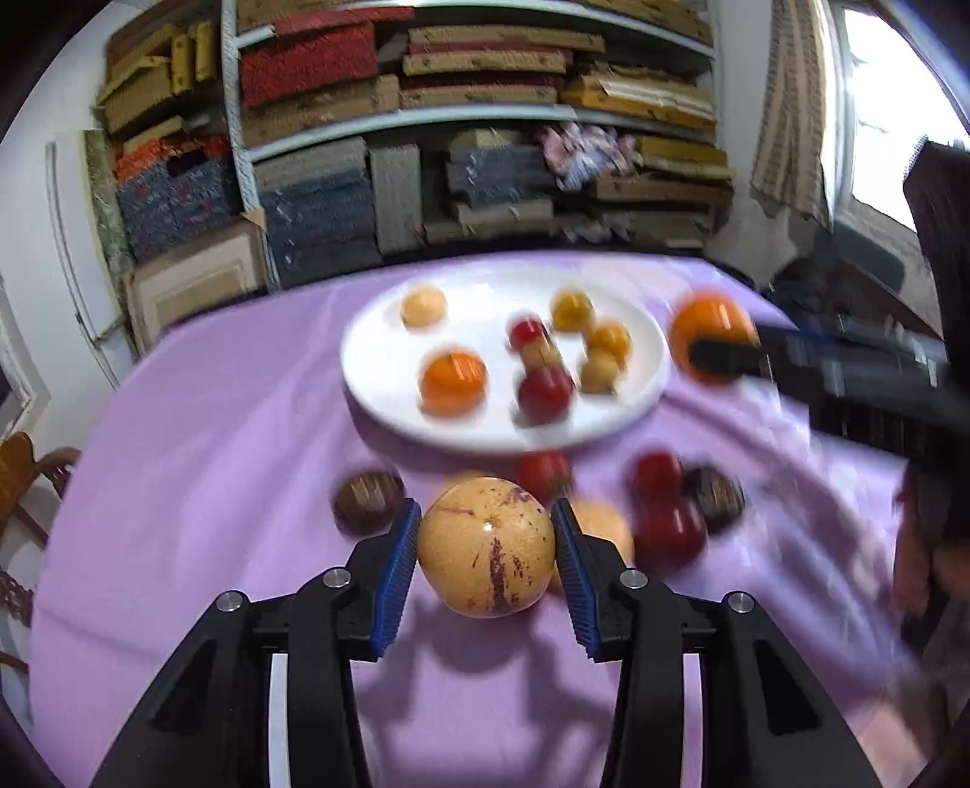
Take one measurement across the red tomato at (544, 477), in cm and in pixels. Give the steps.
True span ~ 3.0 cm
Edges: (515, 477), (572, 477)
Span in the image = 572 - 515 = 57 px
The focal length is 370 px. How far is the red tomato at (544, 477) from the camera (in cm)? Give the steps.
Distance from the camera = focal length * true span / span in the image = 370 * 3.0 / 57 = 19.5 cm
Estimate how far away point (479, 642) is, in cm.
14.7
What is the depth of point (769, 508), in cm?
18.1
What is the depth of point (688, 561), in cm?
14.9
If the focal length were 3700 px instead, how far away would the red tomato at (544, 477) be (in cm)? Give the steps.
Distance from the camera = focal length * true span / span in the image = 3700 * 3.0 / 57 = 194.7 cm
